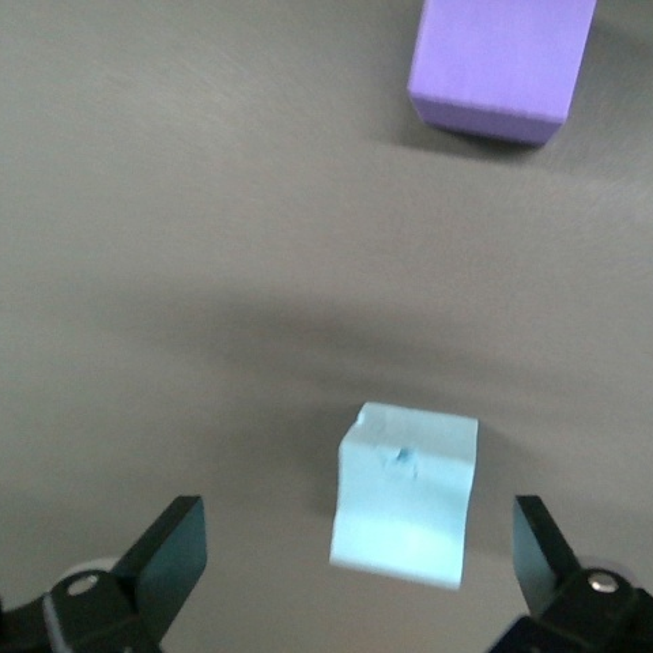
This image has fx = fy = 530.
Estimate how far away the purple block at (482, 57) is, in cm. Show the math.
Physical size ≈ 6.2 cm
Endpoints: (417, 45), (576, 75)
Size in the image = √((576 − 417)² + (75 − 45)²) = 162 px
Distance from the camera = focal length × physical size ÷ size in the image = 530 × 6.2 ÷ 162 = 20.3 cm
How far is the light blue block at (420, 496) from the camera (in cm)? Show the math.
Physical size ≈ 5.7 cm
Endpoints: (338, 487), (467, 502)
Size in the image = √((467 − 338)² + (502 − 487)²) = 130 px
Distance from the camera = focal length × physical size ÷ size in the image = 530 × 5.7 ÷ 130 = 23.2 cm
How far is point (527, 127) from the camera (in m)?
0.220
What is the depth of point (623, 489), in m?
0.279
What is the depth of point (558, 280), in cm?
26.6
